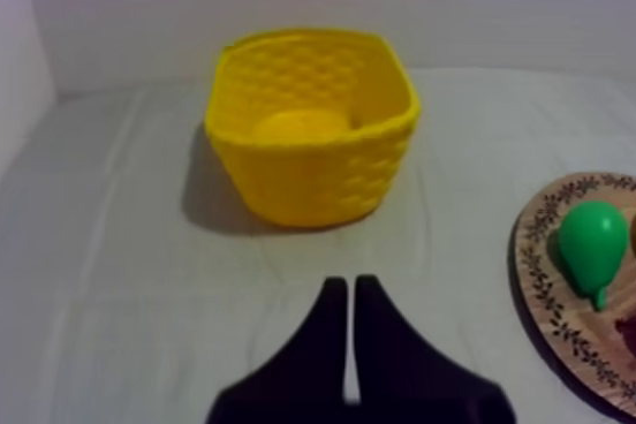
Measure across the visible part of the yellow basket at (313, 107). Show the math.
Physical size ≈ 17.5 cm
Edges: (205, 127), (413, 127)
Size in the image = 413 - 205 = 208 px
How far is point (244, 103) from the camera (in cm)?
51.6
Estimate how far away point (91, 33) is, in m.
0.586
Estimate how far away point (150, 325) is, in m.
0.344
